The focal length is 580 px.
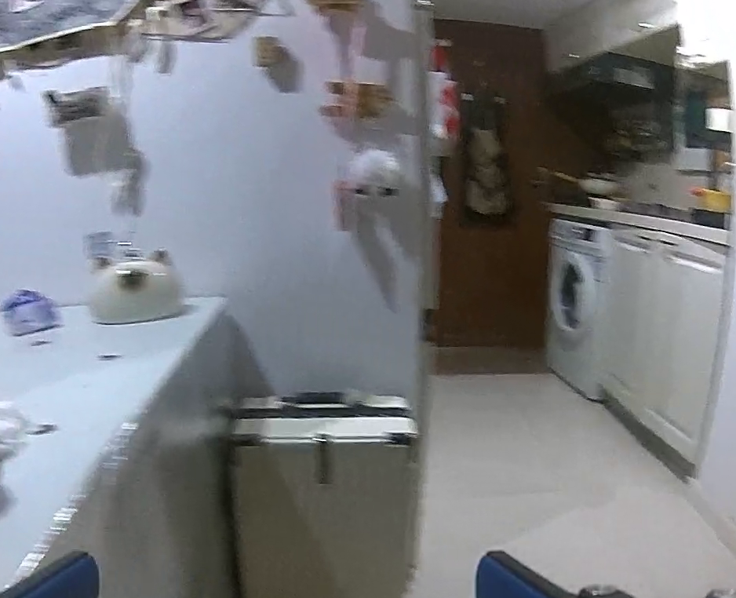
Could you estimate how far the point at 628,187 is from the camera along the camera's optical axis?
3109mm

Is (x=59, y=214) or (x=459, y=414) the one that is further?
(x=459, y=414)

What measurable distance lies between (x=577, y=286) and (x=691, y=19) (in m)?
1.468

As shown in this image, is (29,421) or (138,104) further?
(138,104)

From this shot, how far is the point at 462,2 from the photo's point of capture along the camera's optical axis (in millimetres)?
2869

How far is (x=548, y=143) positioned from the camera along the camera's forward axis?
128.53 inches

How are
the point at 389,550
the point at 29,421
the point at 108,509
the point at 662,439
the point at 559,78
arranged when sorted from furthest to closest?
the point at 559,78
the point at 662,439
the point at 389,550
the point at 29,421
the point at 108,509

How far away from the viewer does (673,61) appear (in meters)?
2.385

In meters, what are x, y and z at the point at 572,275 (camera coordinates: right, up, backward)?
(1.037, 0.151, -2.852)

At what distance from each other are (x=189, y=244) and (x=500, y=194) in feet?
8.058

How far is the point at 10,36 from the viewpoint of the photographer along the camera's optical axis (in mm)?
1021

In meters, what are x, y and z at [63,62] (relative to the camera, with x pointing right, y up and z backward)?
(-0.619, 0.542, -1.064)

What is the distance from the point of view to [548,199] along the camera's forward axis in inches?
129.92

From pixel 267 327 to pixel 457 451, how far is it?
1.233 metres

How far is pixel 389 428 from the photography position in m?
1.058

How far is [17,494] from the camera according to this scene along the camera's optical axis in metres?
0.385

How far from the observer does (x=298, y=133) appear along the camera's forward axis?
113.7 cm

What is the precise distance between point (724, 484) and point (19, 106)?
2210 millimetres

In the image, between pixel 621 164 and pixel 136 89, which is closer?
pixel 136 89

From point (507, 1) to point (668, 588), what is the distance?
2764 millimetres

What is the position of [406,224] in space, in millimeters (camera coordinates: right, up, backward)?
(80, 154, -1186)

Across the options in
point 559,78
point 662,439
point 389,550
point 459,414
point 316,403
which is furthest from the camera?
point 559,78

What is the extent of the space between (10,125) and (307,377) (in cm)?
87.6
